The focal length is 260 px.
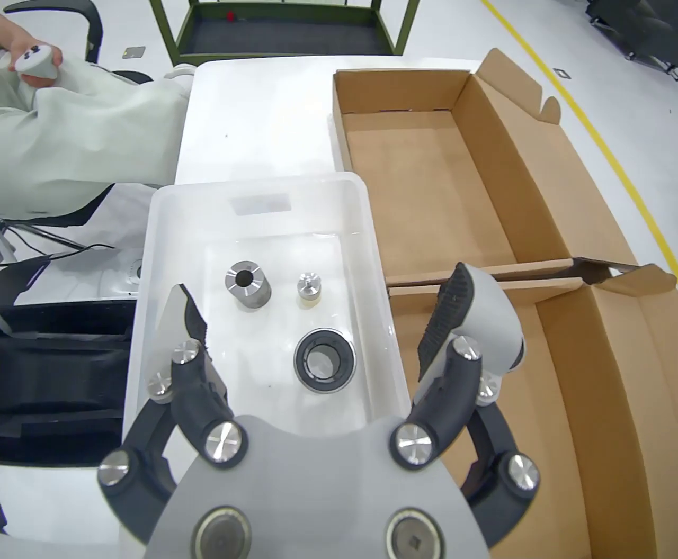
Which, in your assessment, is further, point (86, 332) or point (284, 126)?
point (86, 332)

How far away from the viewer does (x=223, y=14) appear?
2.657ft

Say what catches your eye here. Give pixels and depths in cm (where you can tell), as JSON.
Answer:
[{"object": "black ring", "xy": [324, 362]}, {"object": "clear plastic tray", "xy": [159, 264]}, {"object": "bore", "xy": [244, 277], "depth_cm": 25.5}]

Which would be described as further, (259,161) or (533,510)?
(259,161)

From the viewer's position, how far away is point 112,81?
1.523 feet

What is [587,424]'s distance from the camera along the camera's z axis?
0.24 meters

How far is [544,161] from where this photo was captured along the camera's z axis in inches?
13.59

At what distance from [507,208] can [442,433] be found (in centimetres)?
35.8

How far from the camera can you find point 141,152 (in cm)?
37.3

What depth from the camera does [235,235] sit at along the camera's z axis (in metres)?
0.31

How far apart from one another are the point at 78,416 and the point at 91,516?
193 mm

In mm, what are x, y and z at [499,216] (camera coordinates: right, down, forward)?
(229, -76, 344)

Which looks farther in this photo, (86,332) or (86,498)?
(86,332)

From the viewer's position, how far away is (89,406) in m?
0.50

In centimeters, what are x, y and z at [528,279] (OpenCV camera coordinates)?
(20.8, 1.0, 26.3)

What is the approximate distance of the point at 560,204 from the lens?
29.4 centimetres

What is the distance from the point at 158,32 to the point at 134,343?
2.21 m

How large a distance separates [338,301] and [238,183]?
16.2 centimetres
